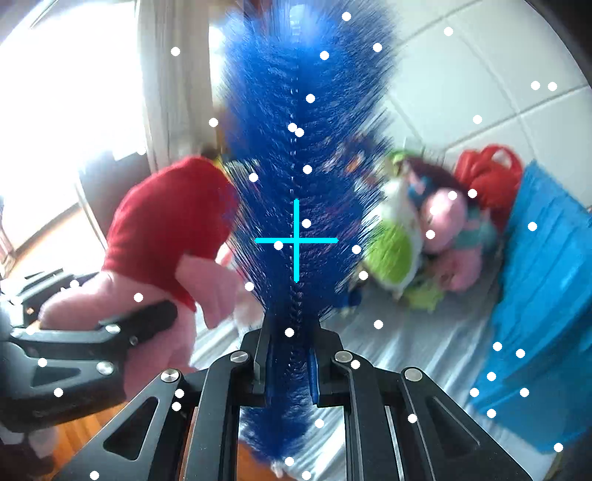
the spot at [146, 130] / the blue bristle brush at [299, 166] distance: 1.733 metres.
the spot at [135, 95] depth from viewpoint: 1.037 metres.
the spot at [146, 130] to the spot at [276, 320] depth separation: 1.103 metres.
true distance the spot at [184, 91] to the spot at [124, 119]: 0.511 metres.
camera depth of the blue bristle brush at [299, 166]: 0.072 metres.
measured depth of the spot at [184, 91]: 1.304 metres.
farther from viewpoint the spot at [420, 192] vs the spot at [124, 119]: The spot at [124, 119].
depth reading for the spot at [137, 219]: 0.126 metres.
